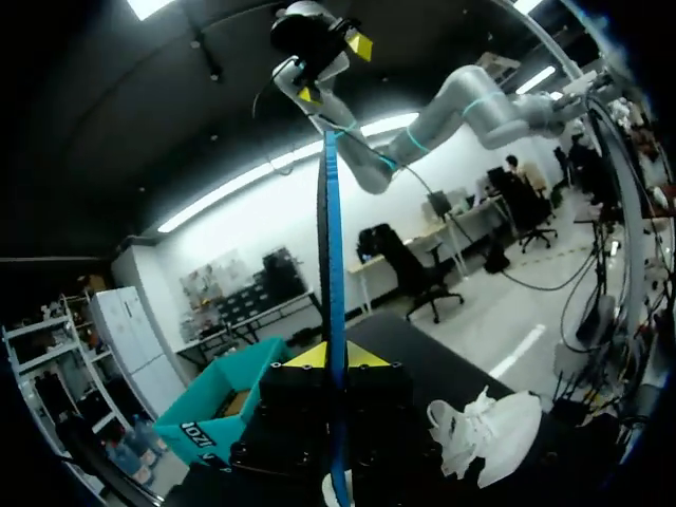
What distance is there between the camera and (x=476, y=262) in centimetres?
291.8

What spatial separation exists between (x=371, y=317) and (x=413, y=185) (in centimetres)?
307.4

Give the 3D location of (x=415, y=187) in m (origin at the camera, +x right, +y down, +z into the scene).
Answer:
(1.262, -1.179, 3.388)

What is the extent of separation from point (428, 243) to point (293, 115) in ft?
9.293

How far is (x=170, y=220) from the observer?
2519 mm

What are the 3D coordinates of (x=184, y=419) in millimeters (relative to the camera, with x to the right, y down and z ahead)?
(-391, 407, 349)

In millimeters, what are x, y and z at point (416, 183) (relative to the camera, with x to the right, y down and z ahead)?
(1289, -1257, 3392)

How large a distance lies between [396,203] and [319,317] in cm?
211.4

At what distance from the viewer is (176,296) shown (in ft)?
9.969

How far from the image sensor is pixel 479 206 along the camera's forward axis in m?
2.953

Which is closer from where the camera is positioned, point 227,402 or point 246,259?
point 227,402

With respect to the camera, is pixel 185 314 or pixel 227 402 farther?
pixel 185 314

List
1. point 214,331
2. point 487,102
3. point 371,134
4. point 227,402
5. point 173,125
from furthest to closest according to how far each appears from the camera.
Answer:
point 371,134
point 214,331
point 173,125
point 227,402
point 487,102

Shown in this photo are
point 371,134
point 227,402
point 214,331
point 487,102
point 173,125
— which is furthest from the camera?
point 371,134

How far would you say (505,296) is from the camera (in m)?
1.696

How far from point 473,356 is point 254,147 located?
353.2 centimetres

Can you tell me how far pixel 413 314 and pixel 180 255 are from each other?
12.011 ft

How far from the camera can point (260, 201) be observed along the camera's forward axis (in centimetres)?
319.1

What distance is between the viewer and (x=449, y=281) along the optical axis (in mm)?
2821

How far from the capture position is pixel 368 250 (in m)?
3.085

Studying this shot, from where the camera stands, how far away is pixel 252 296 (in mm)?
2741

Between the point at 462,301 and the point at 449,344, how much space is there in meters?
0.715

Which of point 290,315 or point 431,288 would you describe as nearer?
point 431,288
